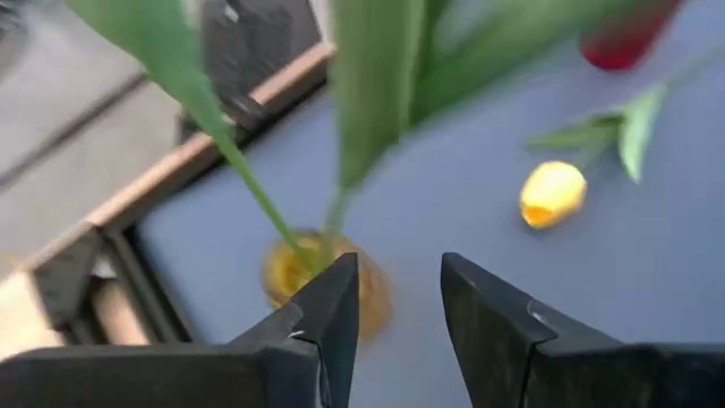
Operator: In a 180-degree rotated copy of this photo, is the gripper to the right of the red vase?
Robot: yes
Operator: Which direction, left or right, do you sweep the red vase to get it closer to the gripper, as the camera sees it?
Robot: left
